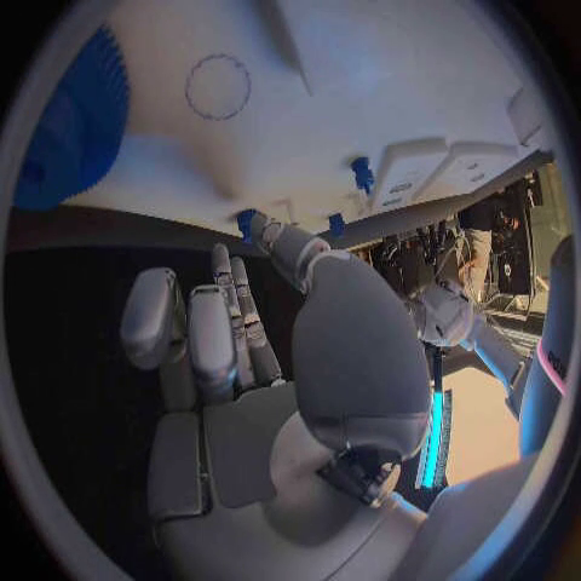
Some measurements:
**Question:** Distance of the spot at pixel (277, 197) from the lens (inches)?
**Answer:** 5.1

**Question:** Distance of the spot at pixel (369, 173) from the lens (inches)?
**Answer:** 3.8

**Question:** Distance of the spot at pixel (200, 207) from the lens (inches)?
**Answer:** 4.1

